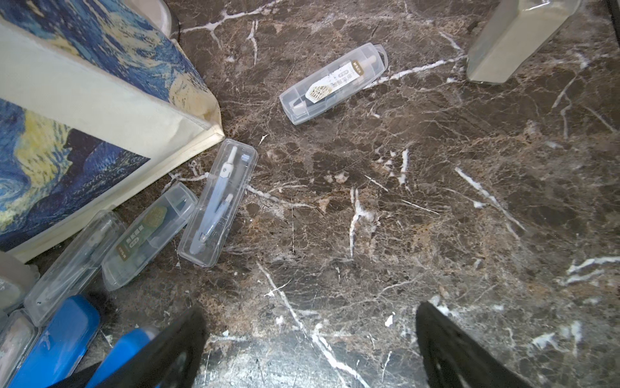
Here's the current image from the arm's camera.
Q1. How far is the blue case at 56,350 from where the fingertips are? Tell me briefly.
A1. Estimated at 33.3 centimetres.

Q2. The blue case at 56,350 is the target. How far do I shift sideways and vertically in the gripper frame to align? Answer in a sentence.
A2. Go 27.9 centimetres left and 16.4 centimetres down.

